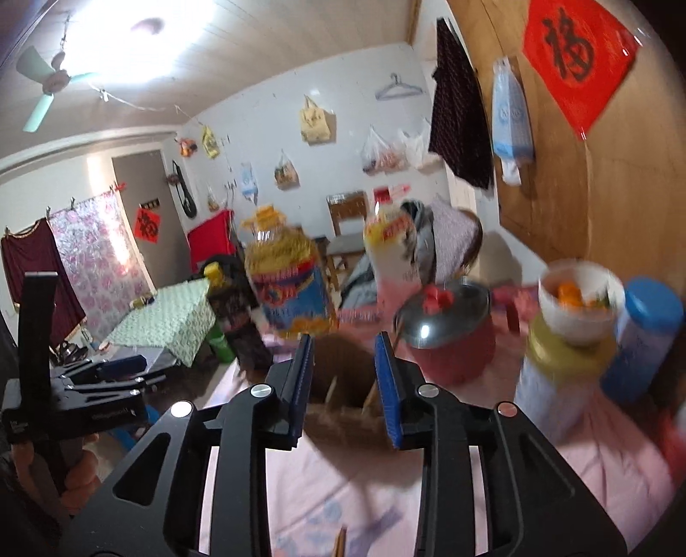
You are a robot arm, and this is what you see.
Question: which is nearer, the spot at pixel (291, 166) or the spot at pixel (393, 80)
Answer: the spot at pixel (393, 80)

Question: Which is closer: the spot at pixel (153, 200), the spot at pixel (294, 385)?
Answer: the spot at pixel (294, 385)

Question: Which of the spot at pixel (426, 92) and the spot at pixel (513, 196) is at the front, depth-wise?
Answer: the spot at pixel (513, 196)

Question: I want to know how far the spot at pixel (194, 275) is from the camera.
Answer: approx. 2.42 m

